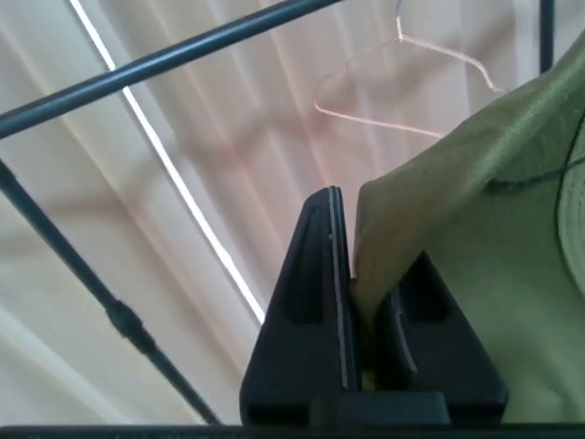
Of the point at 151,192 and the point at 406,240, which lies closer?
the point at 406,240

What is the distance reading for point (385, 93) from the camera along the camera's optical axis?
0.79 meters

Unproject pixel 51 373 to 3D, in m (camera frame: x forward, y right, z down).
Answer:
(0.906, -0.526, 0.338)

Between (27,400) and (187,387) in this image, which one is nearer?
(187,387)

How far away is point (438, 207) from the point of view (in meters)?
0.08

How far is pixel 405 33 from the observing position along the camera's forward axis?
0.74 metres

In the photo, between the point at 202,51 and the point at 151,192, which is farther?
the point at 151,192

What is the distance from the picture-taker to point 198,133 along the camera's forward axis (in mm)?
723

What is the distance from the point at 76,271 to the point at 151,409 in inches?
28.04

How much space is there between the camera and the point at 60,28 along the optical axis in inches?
23.33

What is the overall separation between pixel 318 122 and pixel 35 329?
691 millimetres

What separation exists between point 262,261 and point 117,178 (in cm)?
34.0

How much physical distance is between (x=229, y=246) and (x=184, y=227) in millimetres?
98

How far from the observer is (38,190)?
0.69 metres

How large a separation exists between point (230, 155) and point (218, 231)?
0.15m

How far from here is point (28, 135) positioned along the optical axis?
0.66 m

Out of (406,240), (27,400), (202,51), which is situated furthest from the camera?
(27,400)

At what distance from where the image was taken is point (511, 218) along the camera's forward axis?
11.4cm

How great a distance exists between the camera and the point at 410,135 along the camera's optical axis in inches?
33.52

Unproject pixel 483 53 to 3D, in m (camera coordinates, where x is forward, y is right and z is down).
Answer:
(0.798, 0.392, -0.344)

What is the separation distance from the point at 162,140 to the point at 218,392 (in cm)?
71.6

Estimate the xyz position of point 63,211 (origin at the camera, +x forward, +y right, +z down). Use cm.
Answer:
(72.3, -39.8, -1.4)

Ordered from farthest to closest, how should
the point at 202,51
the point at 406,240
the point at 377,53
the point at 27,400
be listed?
the point at 27,400 → the point at 377,53 → the point at 202,51 → the point at 406,240
